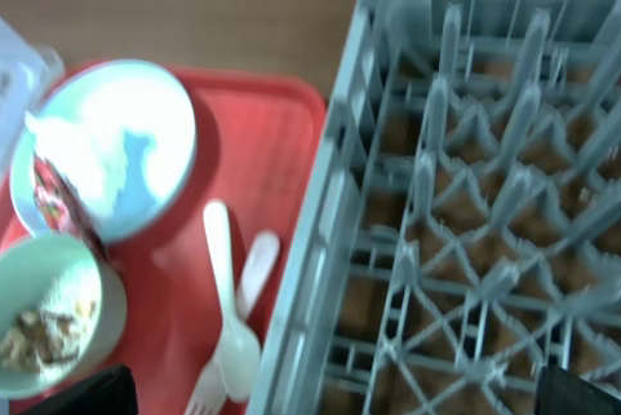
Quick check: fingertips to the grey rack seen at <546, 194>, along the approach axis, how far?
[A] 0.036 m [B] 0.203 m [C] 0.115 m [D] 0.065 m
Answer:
B
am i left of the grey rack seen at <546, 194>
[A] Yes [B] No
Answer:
A
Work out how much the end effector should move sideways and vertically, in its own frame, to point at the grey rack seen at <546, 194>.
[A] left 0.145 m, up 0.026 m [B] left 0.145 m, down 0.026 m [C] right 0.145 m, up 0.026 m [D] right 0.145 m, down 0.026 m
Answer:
D
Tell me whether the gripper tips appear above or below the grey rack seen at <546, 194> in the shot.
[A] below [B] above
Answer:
A
